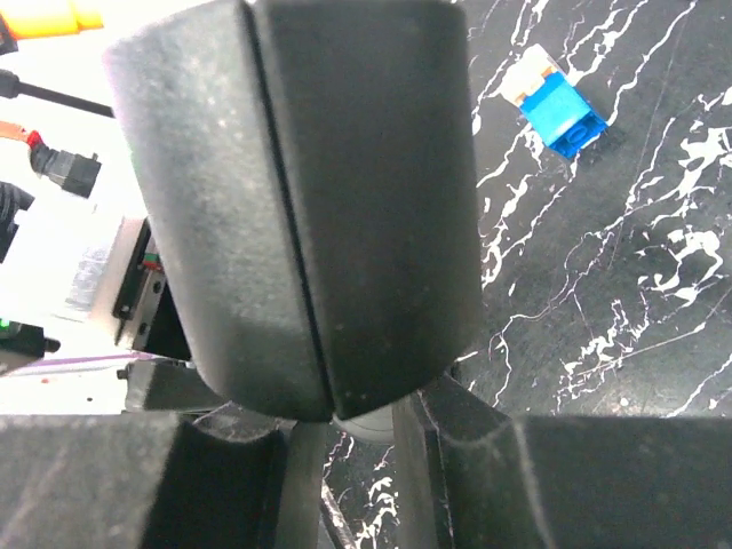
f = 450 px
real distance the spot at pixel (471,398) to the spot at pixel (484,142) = 0.30 m.
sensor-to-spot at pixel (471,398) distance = 0.09 m.
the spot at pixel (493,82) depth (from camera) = 0.35 m.
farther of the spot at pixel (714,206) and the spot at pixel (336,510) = The spot at pixel (336,510).
